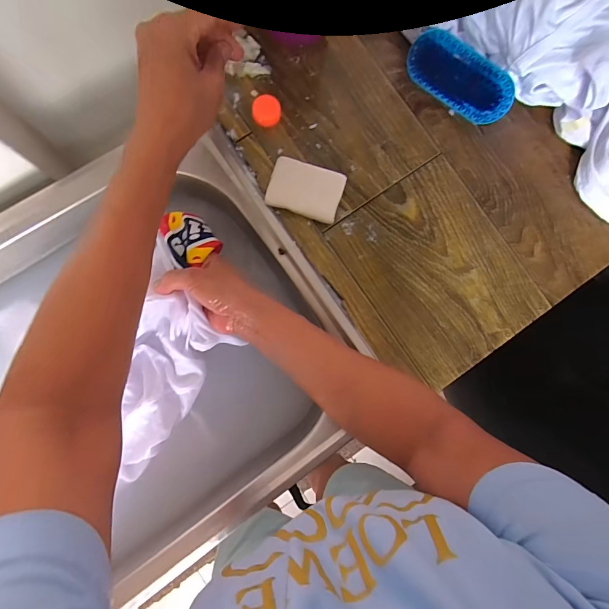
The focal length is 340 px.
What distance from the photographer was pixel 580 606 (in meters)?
0.14

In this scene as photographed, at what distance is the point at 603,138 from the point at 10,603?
60.2 centimetres

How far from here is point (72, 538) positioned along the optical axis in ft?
0.57

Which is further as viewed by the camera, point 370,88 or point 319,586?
point 370,88

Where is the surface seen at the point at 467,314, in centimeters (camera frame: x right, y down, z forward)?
(18.5, 1.1, 39.0)

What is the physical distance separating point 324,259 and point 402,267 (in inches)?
3.51

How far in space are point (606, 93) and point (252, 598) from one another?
539 millimetres

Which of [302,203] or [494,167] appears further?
[494,167]

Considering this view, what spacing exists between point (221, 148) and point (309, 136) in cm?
10.1

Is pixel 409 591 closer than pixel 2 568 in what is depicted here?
No

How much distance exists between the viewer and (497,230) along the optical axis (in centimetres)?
40.4

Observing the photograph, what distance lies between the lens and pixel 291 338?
33.5cm

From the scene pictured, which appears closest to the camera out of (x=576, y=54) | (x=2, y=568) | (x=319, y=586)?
(x=2, y=568)

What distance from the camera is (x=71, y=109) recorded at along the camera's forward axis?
1.345 feet

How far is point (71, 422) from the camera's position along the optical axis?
21.9 centimetres

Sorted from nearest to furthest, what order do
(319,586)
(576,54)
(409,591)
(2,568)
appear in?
(2,568) < (409,591) < (319,586) < (576,54)

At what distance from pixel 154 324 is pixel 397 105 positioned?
384 millimetres

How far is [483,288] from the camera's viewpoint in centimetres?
39.6

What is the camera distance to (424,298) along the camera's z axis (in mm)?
388

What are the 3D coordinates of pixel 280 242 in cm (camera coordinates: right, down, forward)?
(-2.6, -6.9, 37.9)

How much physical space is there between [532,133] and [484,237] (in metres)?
0.15

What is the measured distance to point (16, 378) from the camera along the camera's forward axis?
218mm

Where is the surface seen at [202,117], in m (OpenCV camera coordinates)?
(-0.082, -0.150, 0.276)
